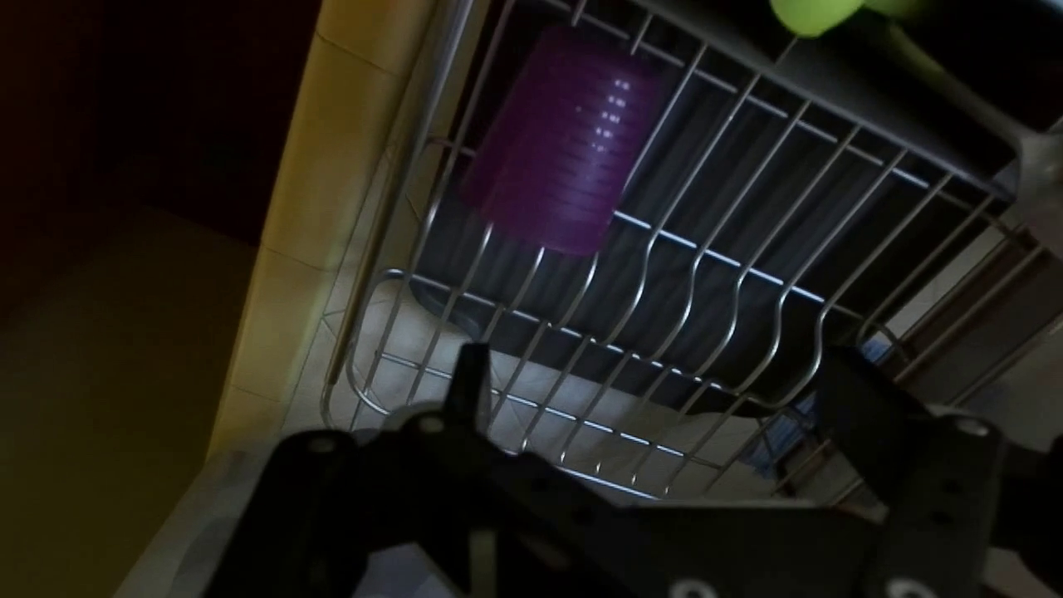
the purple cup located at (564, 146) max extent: 10.8 centimetres.
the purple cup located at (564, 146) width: 7.4 centimetres.
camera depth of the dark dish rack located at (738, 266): 36.7 centimetres.
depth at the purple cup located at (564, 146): 29.3 centimetres.
